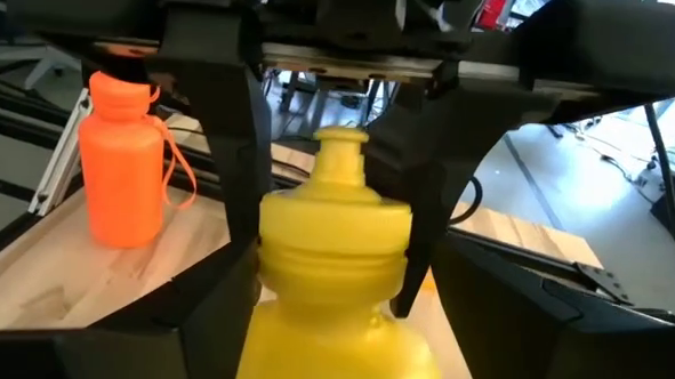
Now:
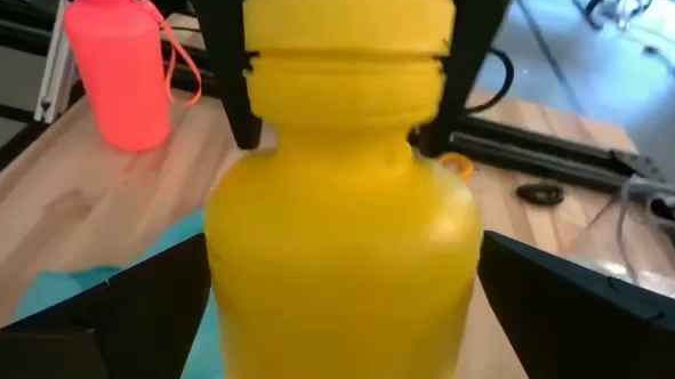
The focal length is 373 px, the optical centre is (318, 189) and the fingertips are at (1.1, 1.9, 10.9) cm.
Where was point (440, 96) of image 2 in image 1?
[403, 275]
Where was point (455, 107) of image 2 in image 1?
[416, 279]
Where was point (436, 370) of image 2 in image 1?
out of view
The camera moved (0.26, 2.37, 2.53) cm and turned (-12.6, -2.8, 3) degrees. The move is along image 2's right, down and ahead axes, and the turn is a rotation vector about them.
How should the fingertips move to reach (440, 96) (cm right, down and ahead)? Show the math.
Match in image 1: (403, 275)
Lens distortion: small
Corrected for the turn = (403, 275) rotated by (12.6, 2.8, -3) degrees = (422, 187)
Parallax in y = 187 - 96 = 91 px
Pixels from centre = 187 - 189 = -2 px
Depth = (focal length * move down - pixels from centre * move ahead) / parallax = (373 * 2.37 - (-2) * 2.53) / 91 = (884.01 - (-5.06)) / 91 = 889.07 / 91 = 9.8 cm
Right of the camera = (x - centre x) * depth / focal length = (440 - 318) * 9.8 / 373 = 3.2 cm
Down from the camera = (y - centre y) * depth / focal length = (96 - 189) * 9.8 / 373 = -2.4 cm
Offset = (right, down, depth) - fingertips = (3.2, -2.4, 9.8) - (1.1, 1.9, 10.9) = (2.1, -4.3, -1.1) cm
Between the fingers? no
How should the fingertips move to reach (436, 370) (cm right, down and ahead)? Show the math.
Match in image 1: out of view, so can't triangulate
Estimated depth: about 9.0 cm
Right of the camera = (x - centre x) * depth / focal length = (436 - 318) * 9.0 / 373 = 2.8 cm
Down from the camera = (y - centre y) * depth / focal length = (370 - 189) * 9.0 / 373 = 4.4 cm
Offset = (right, down, depth) - fingertips = (2.8, 4.4, 9.0) - (1.1, 1.9, 10.9) = (1.7, 2.5, -1.9) cm
Between the fingers? maybe
